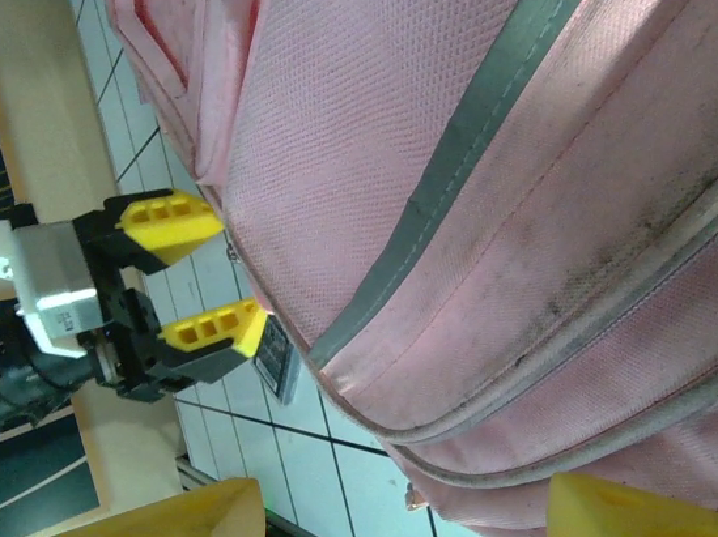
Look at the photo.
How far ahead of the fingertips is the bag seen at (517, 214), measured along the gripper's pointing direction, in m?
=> 0.056 metres
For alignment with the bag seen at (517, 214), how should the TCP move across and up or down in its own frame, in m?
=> right: 0.029 metres and up: 0.037 metres
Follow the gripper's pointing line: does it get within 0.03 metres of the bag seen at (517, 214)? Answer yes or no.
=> no
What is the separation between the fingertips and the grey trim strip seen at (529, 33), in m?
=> 0.092 metres
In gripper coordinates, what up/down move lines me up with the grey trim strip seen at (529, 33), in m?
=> up: 0.076 metres
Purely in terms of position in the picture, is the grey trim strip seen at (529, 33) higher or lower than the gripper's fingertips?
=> higher
